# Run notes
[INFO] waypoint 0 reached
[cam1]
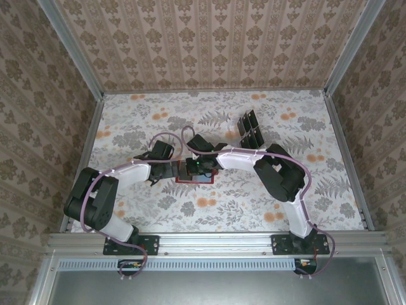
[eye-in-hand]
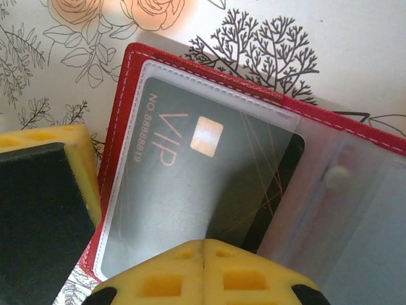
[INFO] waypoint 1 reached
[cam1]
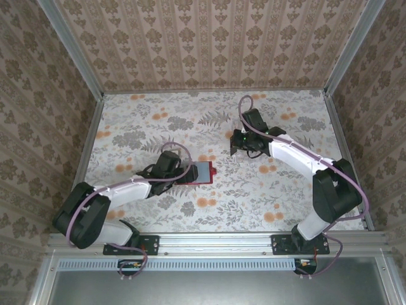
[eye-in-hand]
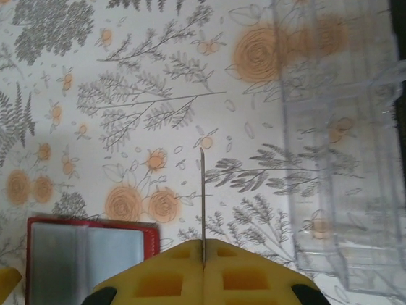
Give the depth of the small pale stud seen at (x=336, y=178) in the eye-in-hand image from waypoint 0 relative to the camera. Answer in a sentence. The camera depth at the small pale stud seen at (x=336, y=178) in the eye-in-hand image from waypoint 0 is 3.0in.
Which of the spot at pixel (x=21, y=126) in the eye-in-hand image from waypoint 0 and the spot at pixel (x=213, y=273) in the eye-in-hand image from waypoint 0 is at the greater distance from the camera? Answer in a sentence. Comparing how far the spot at pixel (x=21, y=126) in the eye-in-hand image from waypoint 0 and the spot at pixel (x=213, y=273) in the eye-in-hand image from waypoint 0 are from the camera, the farther is the spot at pixel (x=21, y=126) in the eye-in-hand image from waypoint 0.
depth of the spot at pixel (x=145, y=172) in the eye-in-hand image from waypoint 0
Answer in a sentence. The spot at pixel (x=145, y=172) in the eye-in-hand image from waypoint 0 is at a depth of 3.9in.
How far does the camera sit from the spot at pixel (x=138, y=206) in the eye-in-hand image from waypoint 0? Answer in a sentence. Relative to the camera, the spot at pixel (x=138, y=206) in the eye-in-hand image from waypoint 0 sits at a depth of 4.1in.
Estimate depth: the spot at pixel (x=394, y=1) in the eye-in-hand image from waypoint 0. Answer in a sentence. Along the camera's viewing axis, the spot at pixel (x=394, y=1) in the eye-in-hand image from waypoint 0 is 2.7in out.
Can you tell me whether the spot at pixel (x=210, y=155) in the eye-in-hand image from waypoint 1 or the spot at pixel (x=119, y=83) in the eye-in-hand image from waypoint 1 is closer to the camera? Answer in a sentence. Checking the spot at pixel (x=210, y=155) in the eye-in-hand image from waypoint 1 against the spot at pixel (x=119, y=83) in the eye-in-hand image from waypoint 1, the one with less depth is the spot at pixel (x=210, y=155) in the eye-in-hand image from waypoint 1.
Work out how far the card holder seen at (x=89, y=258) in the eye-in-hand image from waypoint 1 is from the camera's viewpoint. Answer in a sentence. In camera coordinates, the card holder seen at (x=89, y=258) in the eye-in-hand image from waypoint 1 has a depth of 10.0in.
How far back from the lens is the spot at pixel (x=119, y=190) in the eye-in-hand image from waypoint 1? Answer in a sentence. Seen from the camera, the spot at pixel (x=119, y=190) in the eye-in-hand image from waypoint 1 lies at a depth of 10.0in.
